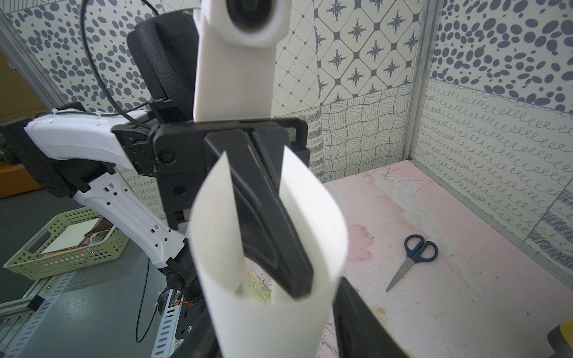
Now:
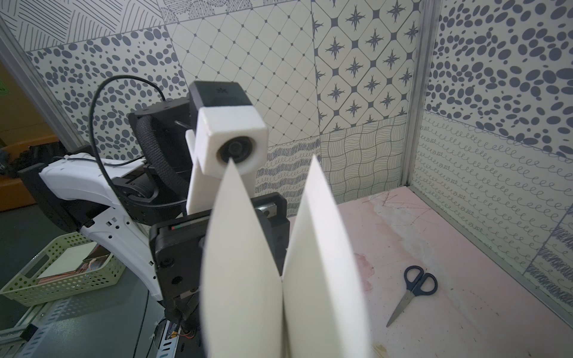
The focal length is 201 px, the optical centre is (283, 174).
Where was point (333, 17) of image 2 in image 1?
out of view
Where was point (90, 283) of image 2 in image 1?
[93, 257]
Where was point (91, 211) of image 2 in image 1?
[87, 176]
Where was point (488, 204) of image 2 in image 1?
[492, 172]
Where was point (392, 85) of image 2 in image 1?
[396, 51]
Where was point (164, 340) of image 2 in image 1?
[167, 308]
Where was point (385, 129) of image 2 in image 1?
[388, 100]
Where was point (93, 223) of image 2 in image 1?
[89, 188]
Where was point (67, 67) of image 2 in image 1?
[51, 30]
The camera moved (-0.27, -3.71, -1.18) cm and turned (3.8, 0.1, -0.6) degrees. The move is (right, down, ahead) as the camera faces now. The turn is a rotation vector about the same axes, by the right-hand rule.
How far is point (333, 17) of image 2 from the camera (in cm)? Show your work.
Same point in image 1: out of view, so can't triangulate
Depth by eye: about 52.8 cm
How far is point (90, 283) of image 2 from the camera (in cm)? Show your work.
Same point in image 1: (93, 257)
Lens distortion: small, but non-square pixels can throw off triangulation
Depth by eye: about 61.5 cm
